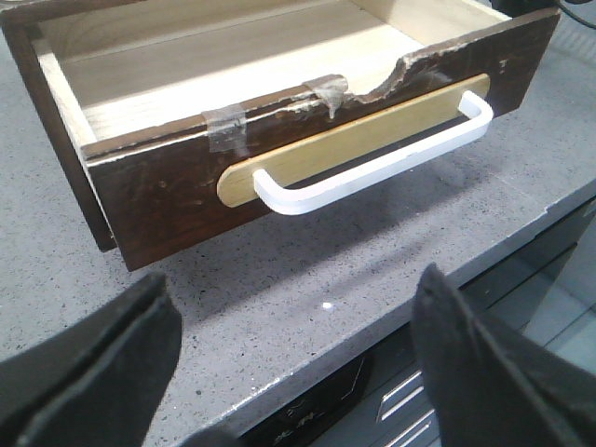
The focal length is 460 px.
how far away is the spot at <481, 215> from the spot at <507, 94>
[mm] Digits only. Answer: 139
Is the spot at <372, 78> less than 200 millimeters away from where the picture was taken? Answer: No
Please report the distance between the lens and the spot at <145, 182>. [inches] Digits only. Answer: 8.6
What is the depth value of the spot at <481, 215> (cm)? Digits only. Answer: 43.6
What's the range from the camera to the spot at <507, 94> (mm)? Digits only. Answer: 333
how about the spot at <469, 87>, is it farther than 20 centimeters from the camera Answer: Yes
